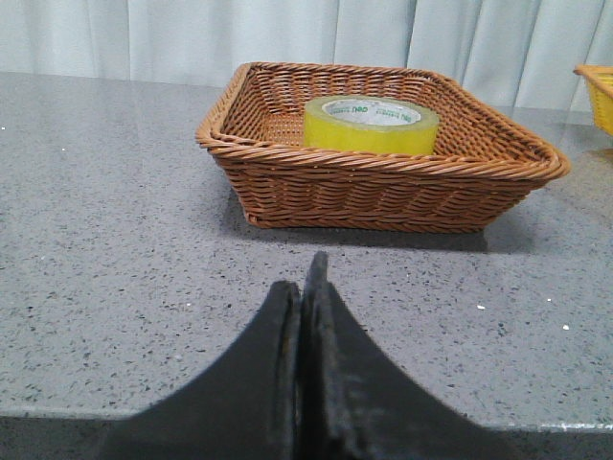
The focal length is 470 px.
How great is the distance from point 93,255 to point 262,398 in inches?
9.70

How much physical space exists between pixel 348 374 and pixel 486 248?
0.902 ft

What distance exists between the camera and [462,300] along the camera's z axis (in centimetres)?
26.5

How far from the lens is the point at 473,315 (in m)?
0.25

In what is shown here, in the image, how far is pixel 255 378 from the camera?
73 millimetres

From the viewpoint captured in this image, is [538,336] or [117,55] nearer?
[538,336]

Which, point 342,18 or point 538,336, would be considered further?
point 342,18

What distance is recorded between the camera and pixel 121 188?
0.37 m

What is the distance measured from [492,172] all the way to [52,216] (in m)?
0.29

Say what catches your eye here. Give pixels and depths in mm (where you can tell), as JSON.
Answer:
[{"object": "brown wicker basket", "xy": [287, 183], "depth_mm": 290}, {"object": "tape", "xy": [372, 124]}]

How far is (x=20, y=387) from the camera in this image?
0.19 meters

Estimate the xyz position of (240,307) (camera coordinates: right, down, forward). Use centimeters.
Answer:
(-3.5, 5.1, 24.6)

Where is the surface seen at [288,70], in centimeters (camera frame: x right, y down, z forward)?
(-2.2, -16.7, 56.9)

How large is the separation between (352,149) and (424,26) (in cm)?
45.6

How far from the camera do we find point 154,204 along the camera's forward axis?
13.72 inches

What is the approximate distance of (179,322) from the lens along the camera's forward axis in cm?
23.2

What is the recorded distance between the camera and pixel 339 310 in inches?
3.87

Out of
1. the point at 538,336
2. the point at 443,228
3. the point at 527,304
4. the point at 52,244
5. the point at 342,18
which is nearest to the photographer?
the point at 538,336
